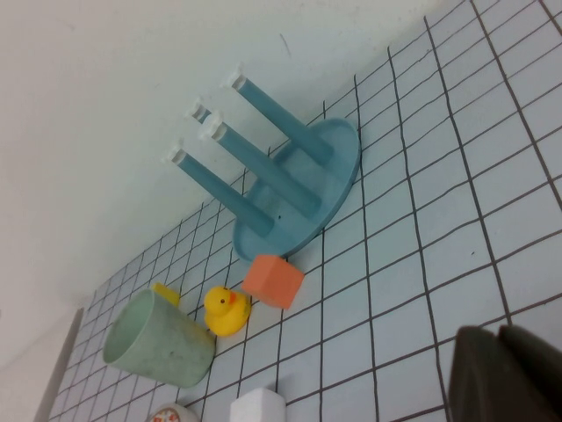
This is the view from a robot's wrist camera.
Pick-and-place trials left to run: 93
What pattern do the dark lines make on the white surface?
The dark lines form a grid of squares.
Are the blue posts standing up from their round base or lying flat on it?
The posts are standing up from the base.
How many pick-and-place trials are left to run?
93 trials
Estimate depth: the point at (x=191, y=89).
Roughly 57.2 cm
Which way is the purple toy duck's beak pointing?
The toy duck isn't purple; it is yellow.
